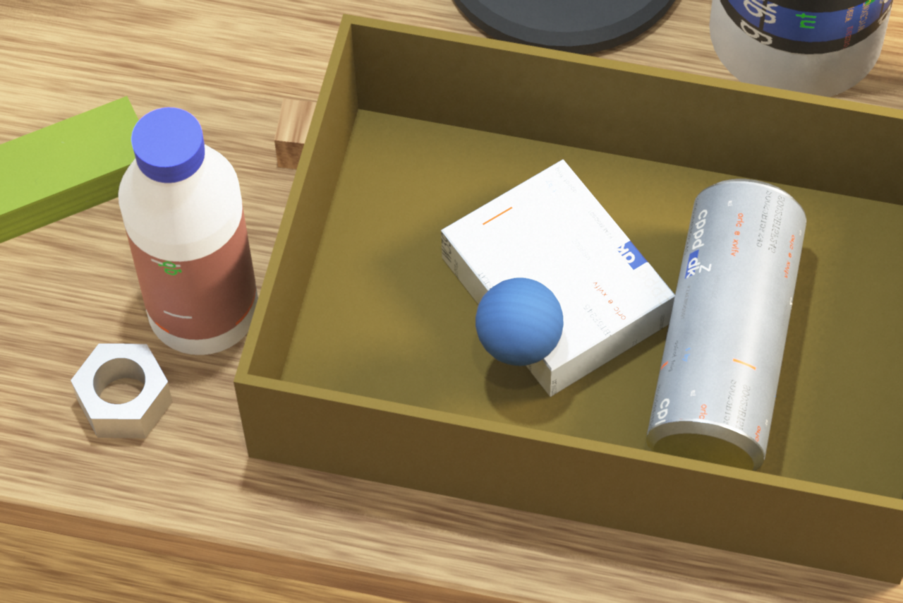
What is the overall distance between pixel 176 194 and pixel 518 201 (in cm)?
18.4

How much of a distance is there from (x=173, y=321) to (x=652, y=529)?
0.239m

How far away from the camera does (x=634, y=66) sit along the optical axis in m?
1.137

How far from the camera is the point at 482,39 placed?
1.146 m

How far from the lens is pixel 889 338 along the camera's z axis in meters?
1.146

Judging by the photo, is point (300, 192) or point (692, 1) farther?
point (692, 1)

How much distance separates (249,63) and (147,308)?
0.159 metres

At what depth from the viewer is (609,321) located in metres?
1.122

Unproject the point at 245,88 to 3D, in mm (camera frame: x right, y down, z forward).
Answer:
(-103, -106, 1225)

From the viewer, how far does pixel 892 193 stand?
117.4 cm

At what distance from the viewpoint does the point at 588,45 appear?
1220 millimetres

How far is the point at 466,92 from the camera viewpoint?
1180 mm

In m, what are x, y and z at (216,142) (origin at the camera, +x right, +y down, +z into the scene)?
(-0.116, -0.078, 1.209)

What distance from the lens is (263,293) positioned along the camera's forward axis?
1.080 meters

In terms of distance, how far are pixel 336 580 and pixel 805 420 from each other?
0.746ft

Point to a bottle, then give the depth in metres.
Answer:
[188, 236], 1.060 metres

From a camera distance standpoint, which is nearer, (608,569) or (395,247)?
(608,569)

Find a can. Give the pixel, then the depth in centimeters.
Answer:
(729, 325), 108.9 centimeters

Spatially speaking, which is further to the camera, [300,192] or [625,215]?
[625,215]
